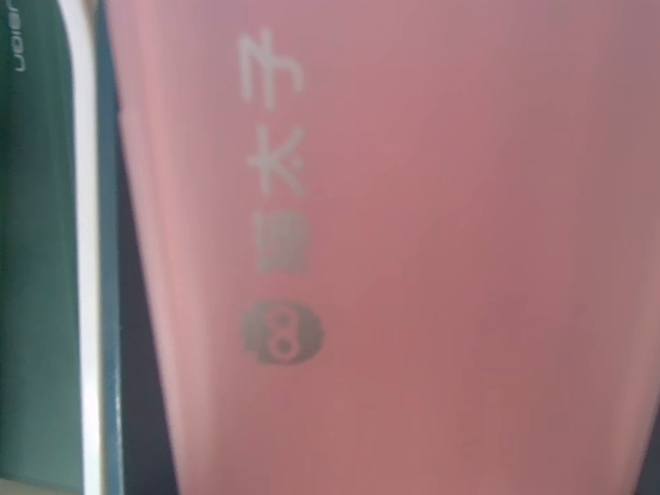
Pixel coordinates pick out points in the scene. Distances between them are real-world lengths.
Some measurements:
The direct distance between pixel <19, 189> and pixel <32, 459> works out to 4 inches.
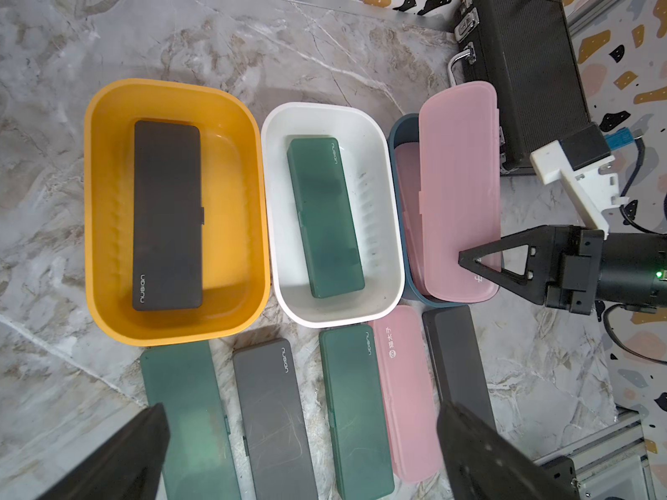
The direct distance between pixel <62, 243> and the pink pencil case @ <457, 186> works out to 17 inches.
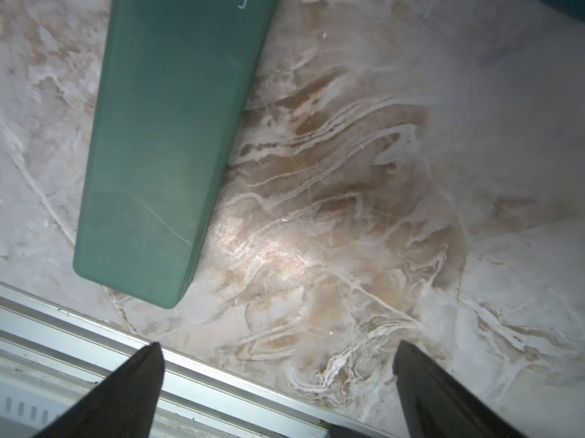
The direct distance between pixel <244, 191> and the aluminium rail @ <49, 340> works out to 8 inches.
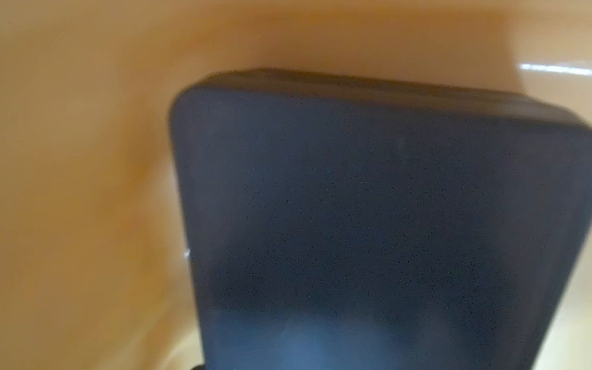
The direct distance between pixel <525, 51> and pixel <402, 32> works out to 1 inch.
